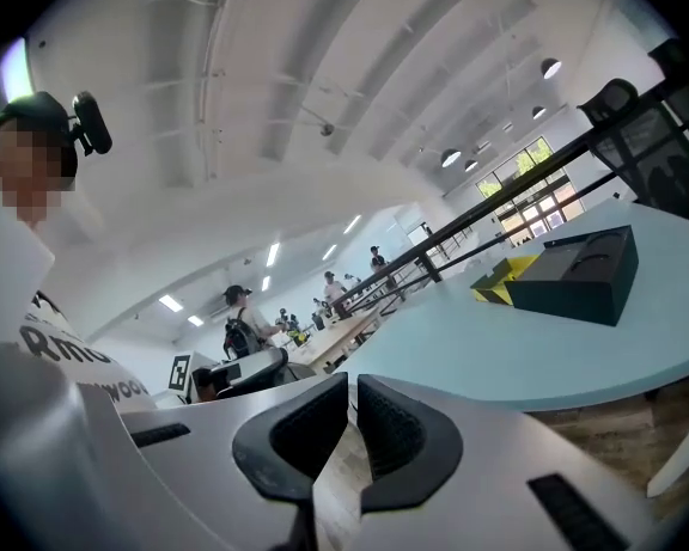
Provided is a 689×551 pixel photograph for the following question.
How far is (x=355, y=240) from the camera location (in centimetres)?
630.2

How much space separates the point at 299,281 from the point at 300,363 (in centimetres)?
530.9

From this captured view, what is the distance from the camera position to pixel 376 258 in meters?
4.99

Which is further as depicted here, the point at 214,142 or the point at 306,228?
the point at 306,228

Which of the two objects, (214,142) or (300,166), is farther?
(300,166)

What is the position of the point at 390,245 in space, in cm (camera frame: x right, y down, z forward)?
(149.9, -98.6, 575.0)

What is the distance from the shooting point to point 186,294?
3976 mm

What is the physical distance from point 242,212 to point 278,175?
102.0cm

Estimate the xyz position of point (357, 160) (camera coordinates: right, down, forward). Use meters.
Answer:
(0.300, -2.917, 4.165)

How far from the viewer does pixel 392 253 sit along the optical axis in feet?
18.68

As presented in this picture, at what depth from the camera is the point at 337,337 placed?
141.1 cm

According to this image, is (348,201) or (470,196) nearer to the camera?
(348,201)

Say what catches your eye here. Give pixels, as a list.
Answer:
- box [568,269]

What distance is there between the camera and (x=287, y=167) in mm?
2909

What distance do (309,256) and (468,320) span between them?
6.14 metres

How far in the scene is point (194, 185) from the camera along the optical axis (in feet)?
6.40

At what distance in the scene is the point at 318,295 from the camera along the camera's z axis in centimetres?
644.8

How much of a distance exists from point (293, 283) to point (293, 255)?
101.9 centimetres
